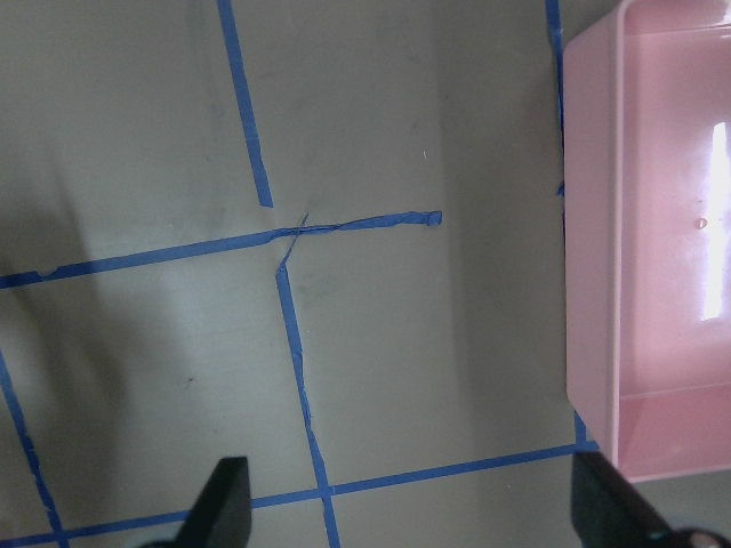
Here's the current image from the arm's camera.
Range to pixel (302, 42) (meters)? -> Roughly 0.384 m
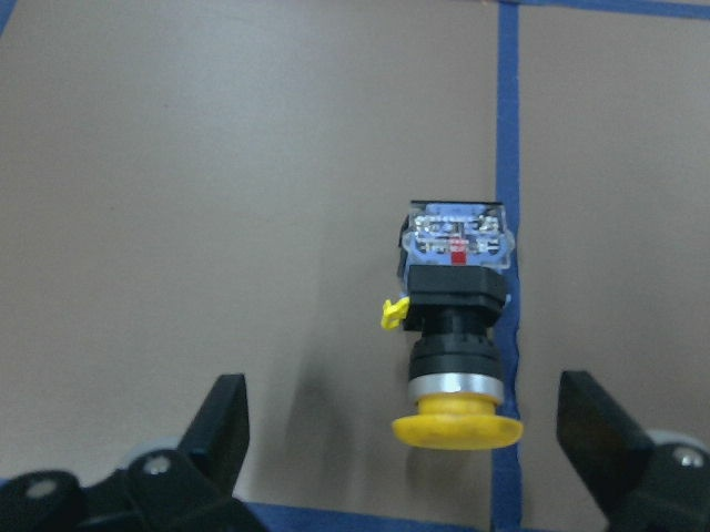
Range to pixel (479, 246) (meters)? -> Roughly 0.190 m
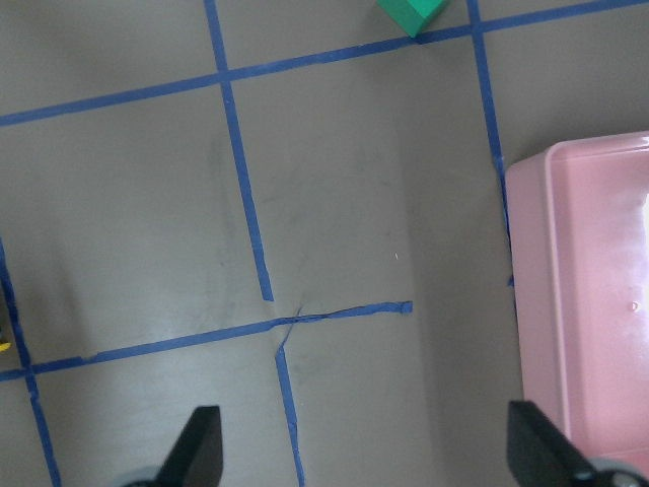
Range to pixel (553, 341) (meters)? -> Roughly 0.366 m
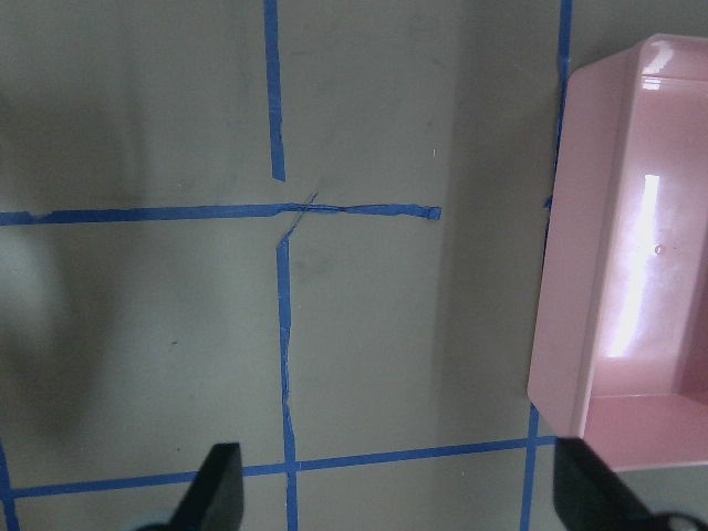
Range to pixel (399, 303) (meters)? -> Roughly 0.446 m
